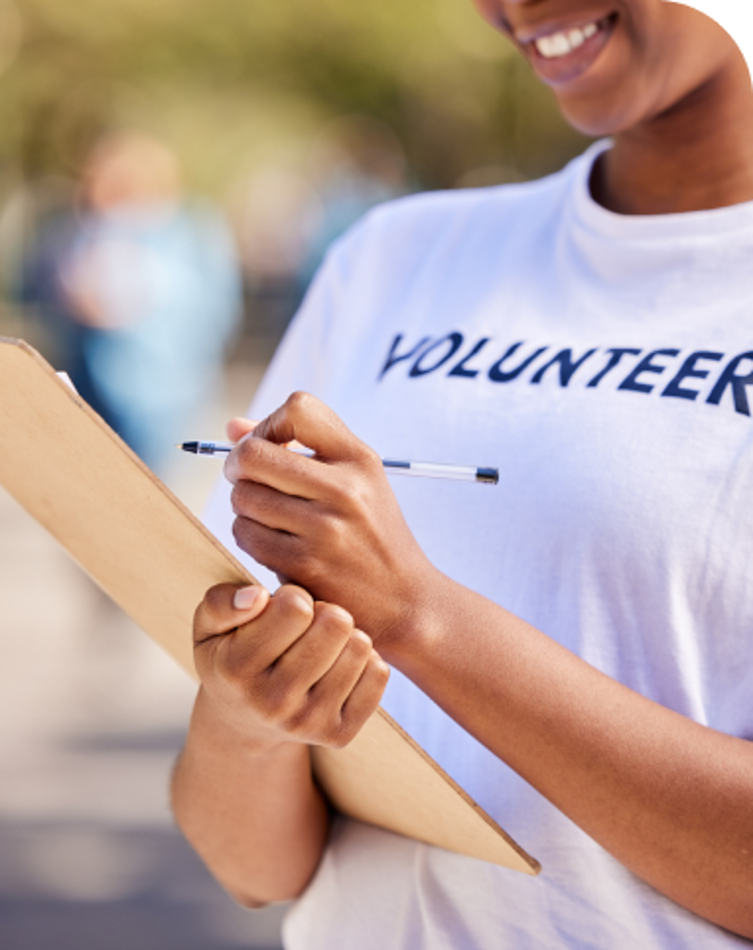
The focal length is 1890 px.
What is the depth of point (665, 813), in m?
0.81
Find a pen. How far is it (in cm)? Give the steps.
Location: (389, 466)
Endpoints: (176, 446), (495, 477)
Size in the image = sqrt((495 - 176)^2 + (477 - 446)^2) = 321 px
Physical size: about 14.0 cm
Depth = focal length * physical size / size in the image = 1890 * 14.0 / 321 = 82.4 cm
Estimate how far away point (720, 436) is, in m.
0.87
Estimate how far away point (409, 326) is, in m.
1.04
